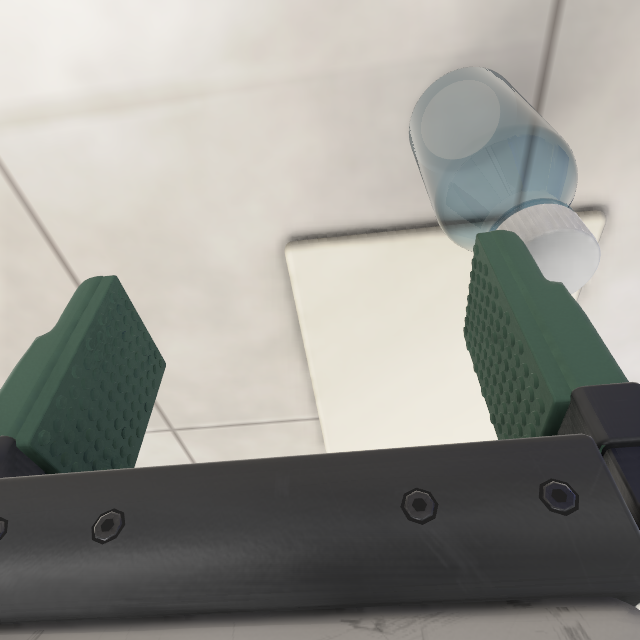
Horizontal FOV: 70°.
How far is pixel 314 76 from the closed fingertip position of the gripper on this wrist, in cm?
15.2

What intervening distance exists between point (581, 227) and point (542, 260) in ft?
0.049

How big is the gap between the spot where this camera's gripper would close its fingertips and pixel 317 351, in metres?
0.222

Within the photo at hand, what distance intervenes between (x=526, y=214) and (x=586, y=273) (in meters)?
0.028

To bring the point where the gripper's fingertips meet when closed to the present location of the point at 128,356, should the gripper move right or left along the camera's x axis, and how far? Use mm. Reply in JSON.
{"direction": "left", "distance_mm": 47}

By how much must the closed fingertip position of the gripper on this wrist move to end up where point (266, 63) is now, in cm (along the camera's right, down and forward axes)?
(-2.1, -12.3, 9.2)

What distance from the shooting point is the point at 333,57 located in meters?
0.221

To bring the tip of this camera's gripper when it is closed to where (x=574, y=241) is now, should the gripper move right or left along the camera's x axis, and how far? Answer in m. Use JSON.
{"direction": "right", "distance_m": 0.085}

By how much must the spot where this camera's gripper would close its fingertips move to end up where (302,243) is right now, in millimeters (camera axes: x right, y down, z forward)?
(-6, -45, 156)

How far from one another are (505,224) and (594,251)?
2.8 cm

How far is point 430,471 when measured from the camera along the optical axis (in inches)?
2.48

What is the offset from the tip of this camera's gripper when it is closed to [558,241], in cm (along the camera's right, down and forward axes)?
(8.0, -2.1, 1.0)

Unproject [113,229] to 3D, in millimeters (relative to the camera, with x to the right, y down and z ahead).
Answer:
(-132, -58, 288)

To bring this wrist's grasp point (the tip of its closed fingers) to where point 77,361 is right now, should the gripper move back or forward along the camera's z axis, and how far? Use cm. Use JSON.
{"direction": "back", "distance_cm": 2.9}

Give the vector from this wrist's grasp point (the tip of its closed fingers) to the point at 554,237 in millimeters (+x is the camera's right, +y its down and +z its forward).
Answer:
(78, -22, 9)

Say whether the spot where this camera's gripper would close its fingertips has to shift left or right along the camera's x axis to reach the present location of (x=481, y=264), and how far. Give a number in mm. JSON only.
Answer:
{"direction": "right", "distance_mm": 45}

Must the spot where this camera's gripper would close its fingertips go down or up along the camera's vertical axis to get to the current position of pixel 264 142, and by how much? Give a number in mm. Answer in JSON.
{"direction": "up", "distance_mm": 94}

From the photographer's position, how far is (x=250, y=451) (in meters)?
0.478

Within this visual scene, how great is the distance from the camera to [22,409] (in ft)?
0.295

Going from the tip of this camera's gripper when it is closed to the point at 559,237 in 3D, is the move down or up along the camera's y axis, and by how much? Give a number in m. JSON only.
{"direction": "up", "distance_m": 0.022}
